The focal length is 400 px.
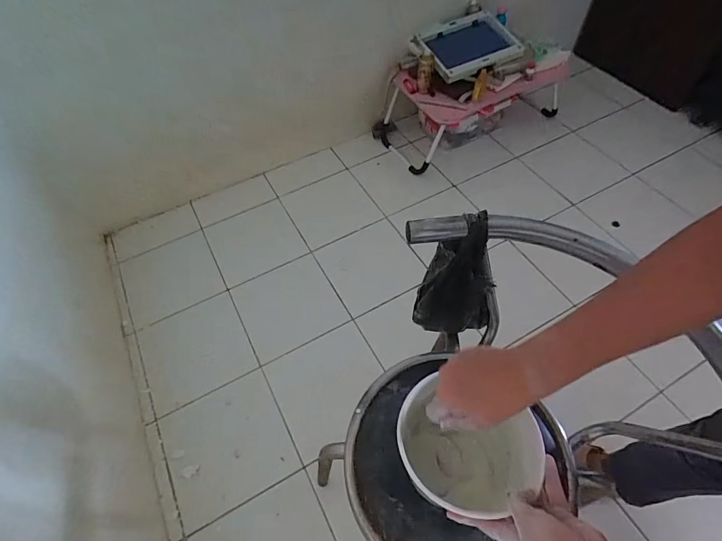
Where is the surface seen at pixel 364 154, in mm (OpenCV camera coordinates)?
(16, -502, 1735)

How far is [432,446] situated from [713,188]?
1650 millimetres

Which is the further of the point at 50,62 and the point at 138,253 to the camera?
the point at 138,253

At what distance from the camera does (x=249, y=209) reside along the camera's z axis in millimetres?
1600

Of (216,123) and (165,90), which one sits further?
(216,123)

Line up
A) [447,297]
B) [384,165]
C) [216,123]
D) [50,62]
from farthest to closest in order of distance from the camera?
1. [384,165]
2. [216,123]
3. [50,62]
4. [447,297]

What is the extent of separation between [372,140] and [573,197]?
0.90 metres

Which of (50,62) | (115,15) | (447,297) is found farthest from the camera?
(50,62)

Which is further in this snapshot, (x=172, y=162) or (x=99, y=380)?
(x=172, y=162)

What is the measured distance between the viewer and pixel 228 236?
5.149 feet

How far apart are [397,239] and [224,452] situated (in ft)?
3.00

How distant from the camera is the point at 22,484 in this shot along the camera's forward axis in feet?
2.01

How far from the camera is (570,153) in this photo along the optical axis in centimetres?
179.0

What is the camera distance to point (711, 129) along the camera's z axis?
1.89m

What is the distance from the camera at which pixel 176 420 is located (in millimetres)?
1105

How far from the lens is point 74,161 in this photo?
53.52 inches

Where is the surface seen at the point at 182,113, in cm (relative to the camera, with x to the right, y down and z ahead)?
(-61.5, -53.8, 137.6)

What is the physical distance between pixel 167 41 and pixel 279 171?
2.146ft

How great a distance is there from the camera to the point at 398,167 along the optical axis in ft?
5.52

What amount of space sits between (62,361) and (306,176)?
43.78 inches

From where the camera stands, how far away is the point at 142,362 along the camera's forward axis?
1.28 m

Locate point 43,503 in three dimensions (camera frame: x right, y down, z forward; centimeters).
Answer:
(-50.4, 37.0, 63.6)

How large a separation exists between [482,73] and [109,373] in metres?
1.58
